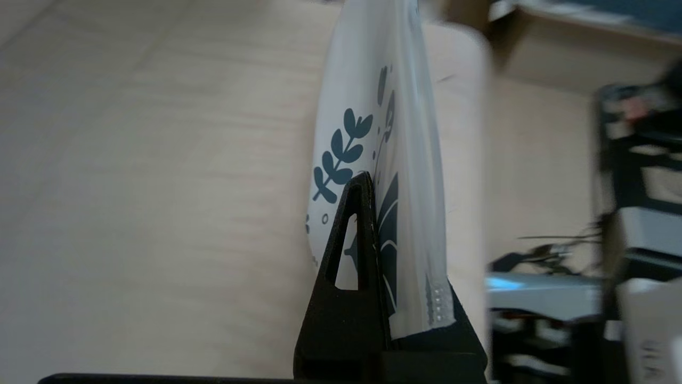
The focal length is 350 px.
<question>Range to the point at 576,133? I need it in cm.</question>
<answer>~135.2 cm</answer>
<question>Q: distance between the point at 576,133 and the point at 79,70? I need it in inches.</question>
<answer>~62.2 in</answer>
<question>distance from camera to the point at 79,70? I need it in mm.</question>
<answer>~246 mm</answer>
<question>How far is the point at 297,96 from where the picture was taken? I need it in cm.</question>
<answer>~24.3 cm</answer>
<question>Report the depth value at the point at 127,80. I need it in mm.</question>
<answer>~243 mm</answer>
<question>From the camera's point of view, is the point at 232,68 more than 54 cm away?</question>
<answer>No</answer>
